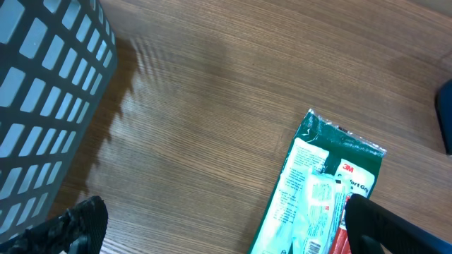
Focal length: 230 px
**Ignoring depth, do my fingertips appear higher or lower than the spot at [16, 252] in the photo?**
higher

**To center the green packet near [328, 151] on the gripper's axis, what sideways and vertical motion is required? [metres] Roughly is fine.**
right 0.14 m, down 0.10 m

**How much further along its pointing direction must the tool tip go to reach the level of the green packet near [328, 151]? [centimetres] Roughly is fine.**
21 cm

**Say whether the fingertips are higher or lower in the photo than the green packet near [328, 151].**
lower

